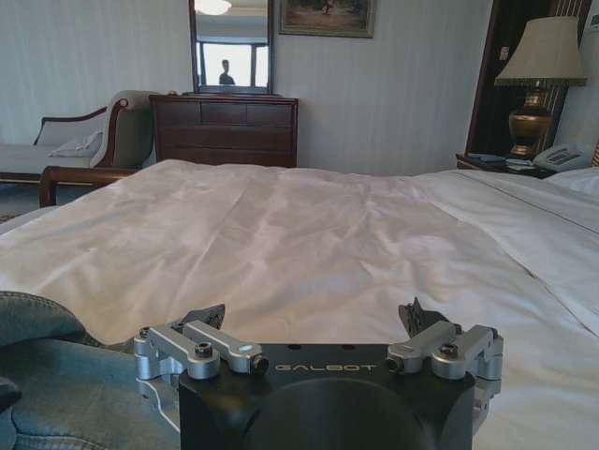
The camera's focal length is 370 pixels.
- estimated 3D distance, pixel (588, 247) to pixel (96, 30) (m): 3.76
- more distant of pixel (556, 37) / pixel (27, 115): pixel (27, 115)
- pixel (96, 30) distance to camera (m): 3.13
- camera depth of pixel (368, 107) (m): 3.31
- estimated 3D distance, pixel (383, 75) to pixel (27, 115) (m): 3.29
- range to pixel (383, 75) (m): 3.22
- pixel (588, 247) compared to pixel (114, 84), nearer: pixel (588, 247)
